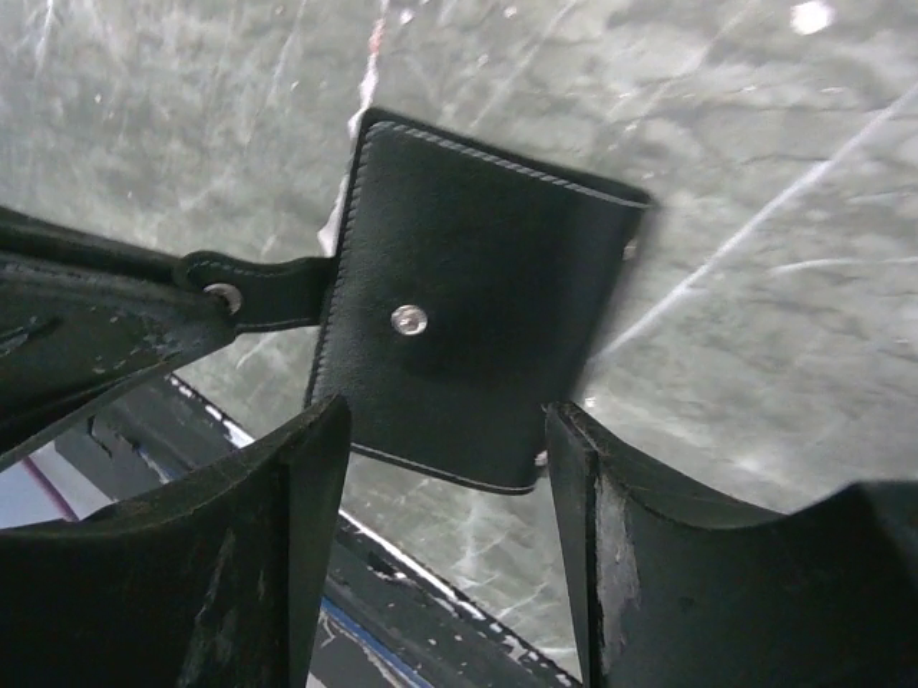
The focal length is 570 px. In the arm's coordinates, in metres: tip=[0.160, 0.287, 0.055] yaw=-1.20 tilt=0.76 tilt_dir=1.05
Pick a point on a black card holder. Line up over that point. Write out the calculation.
Black card holder: at (482, 251)
Going straight down, the gripper lands at: (496, 377)
Gap right in the image ≈ -0.002 m
Gap up in the image ≈ 0.037 m
Image right, in the arm's axes = (cos(yaw), sin(yaw)) = (cos(-1.20), sin(-1.20)) = (0.362, -0.932)
Image up, in the arm's axes = (-sin(yaw), cos(yaw)) = (0.932, 0.362)
Move = gap right × image right + gap up × image up = -0.002 × (0.362, -0.932) + 0.037 × (0.932, 0.362) = (0.034, 0.015) m
Goal = tip + move = (0.160, 0.287) + (0.034, 0.015) = (0.194, 0.302) m
Distance to move = √(0.034² + 0.015²) = 0.037 m
Lined up before the move (within 0.02 m)? 0.037 ≥ 0.02, so no
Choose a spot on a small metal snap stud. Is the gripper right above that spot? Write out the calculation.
Small metal snap stud: at (409, 321)
Going straight down, the gripper lands at: (496, 377)
Gap right in the image ≈ -0.022 m
Gap up in the image ≈ 0.017 m
Image right, in the arm's axes = (cos(yaw), sin(yaw)) = (cos(-1.20), sin(-1.20)) = (0.362, -0.932)
Image up, in the arm's axes = (-sin(yaw), cos(yaw)) = (0.932, 0.362)
Move = gap right × image right + gap up × image up = -0.022 × (0.362, -0.932) + 0.017 × (0.932, 0.362) = (0.008, 0.027) m
Goal = tip + move = (0.160, 0.287) + (0.008, 0.027) = (0.168, 0.314) m
Distance to move = √(0.008² + 0.027²) = 0.028 m
Lined up (within 0.02 m)? 0.028 ≥ 0.02, so no
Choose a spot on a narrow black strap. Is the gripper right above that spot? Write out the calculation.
Narrow black strap: at (268, 297)
Going straight down, the gripper lands at: (496, 377)
Gap right in the image ≈ -0.045 m
Gap up in the image ≈ 0.027 m
Image right, in the arm's axes = (cos(yaw), sin(yaw)) = (cos(-1.20), sin(-1.20)) = (0.362, -0.932)
Image up, in the arm's axes = (-sin(yaw), cos(yaw)) = (0.932, 0.362)
Move = gap right × image right + gap up × image up = -0.045 × (0.362, -0.932) + 0.027 × (0.932, 0.362) = (0.009, 0.052) m
Goal = tip + move = (0.160, 0.287) + (0.009, 0.052) = (0.169, 0.339) m
Distance to move = √(0.009² + 0.052²) = 0.053 m
Lined up (within 0.02 m)? 0.053 ≥ 0.02, so no
